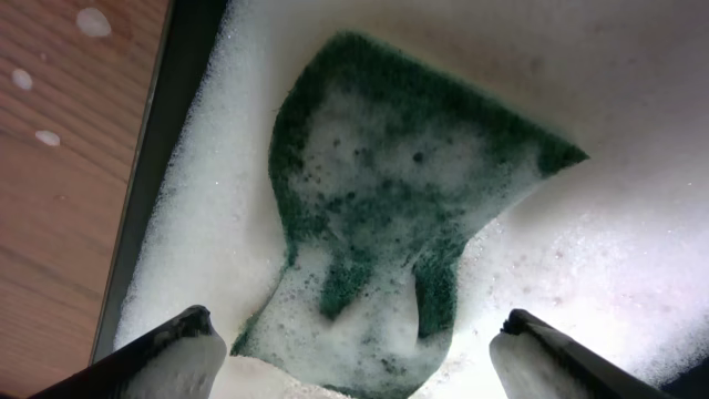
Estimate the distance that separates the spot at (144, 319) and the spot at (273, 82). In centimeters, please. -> Roughly 14.5 centimeters
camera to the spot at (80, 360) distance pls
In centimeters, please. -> Roughly 20.8 centimeters
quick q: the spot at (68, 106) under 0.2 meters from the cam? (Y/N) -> Y
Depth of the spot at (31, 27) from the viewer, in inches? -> Roughly 4.6 inches
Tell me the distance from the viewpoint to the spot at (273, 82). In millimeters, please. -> Roughly 105 millimeters
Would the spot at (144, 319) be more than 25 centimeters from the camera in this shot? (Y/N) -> N
